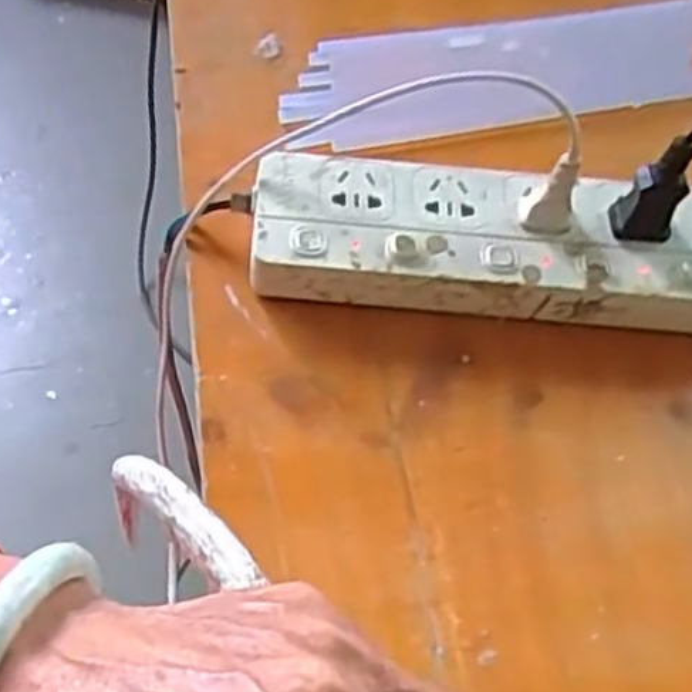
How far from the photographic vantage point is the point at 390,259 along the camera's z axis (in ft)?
1.521

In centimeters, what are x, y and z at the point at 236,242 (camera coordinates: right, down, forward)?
(-5.7, -5.2, 49.5)

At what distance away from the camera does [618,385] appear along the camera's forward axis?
0.487m

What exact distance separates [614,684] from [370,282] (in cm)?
20.3

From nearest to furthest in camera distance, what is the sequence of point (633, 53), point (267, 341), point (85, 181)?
point (267, 341) < point (633, 53) < point (85, 181)

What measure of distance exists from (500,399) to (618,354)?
0.067 metres

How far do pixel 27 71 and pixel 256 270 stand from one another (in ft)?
3.682

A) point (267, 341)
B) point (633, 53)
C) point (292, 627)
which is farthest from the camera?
point (633, 53)

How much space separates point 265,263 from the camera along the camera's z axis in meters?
0.459

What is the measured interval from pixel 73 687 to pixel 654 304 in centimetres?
36.1

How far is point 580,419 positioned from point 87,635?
12.09 inches

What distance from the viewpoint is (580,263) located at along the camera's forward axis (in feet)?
1.576

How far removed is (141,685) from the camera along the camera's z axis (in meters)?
0.203

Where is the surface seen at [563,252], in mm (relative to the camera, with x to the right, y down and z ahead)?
(100, -43, 483)

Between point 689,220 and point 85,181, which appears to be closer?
point 689,220

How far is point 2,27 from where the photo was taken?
146.9 centimetres

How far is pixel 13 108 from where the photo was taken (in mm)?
1391

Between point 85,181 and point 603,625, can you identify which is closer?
point 603,625

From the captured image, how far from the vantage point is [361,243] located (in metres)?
0.468

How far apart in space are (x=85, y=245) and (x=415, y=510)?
2.932ft

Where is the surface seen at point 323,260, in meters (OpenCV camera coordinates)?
(-0.012, -0.039, 0.459)

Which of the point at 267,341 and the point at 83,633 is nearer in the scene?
the point at 83,633

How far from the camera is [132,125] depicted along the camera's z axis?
1.339 m
